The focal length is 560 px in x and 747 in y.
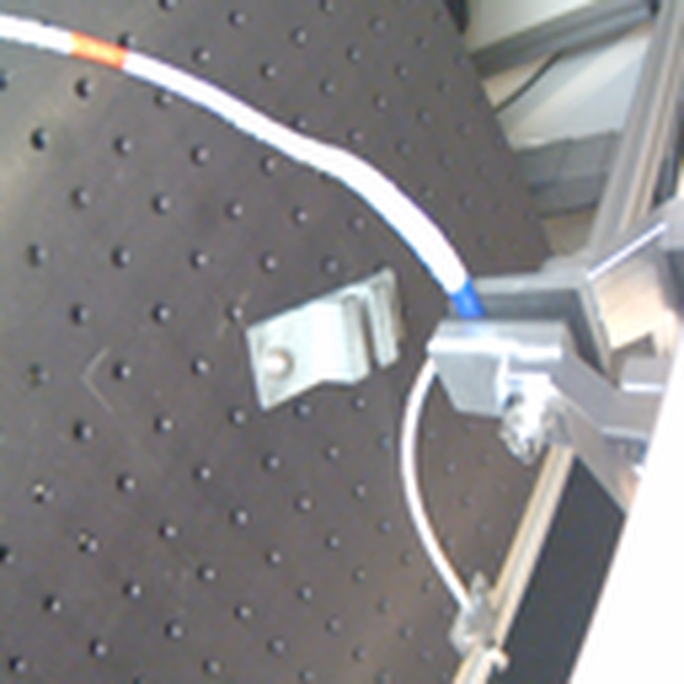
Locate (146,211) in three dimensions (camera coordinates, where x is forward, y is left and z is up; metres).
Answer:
(0.226, 0.080, 0.041)

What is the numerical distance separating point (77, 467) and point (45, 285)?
0.184 feet

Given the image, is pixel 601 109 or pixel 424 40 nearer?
pixel 424 40

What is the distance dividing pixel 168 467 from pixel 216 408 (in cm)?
3.0

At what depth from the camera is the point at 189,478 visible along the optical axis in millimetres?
238

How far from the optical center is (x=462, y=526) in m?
0.35

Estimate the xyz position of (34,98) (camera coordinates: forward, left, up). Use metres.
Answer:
(0.196, 0.121, 0.072)

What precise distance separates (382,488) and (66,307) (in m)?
0.18

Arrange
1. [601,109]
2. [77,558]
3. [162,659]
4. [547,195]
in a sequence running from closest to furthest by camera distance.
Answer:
[77,558] → [162,659] → [547,195] → [601,109]

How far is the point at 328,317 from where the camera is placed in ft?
0.86

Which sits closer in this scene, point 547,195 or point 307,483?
point 307,483

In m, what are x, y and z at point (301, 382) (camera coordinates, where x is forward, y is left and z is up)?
(0.269, 0.017, -0.015)

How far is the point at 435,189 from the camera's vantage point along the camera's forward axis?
0.33 metres

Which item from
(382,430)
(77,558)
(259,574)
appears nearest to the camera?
(77,558)

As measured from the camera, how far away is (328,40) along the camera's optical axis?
281mm

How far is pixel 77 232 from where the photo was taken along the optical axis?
20.8 centimetres

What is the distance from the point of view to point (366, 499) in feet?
0.98

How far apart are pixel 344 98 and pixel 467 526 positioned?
21.3cm

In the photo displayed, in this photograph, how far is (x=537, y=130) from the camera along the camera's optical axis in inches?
47.03

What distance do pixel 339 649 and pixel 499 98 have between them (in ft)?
3.74

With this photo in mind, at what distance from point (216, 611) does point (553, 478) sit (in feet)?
0.95

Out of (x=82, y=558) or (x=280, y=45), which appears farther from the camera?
(x=280, y=45)

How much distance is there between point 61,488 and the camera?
20.5 cm
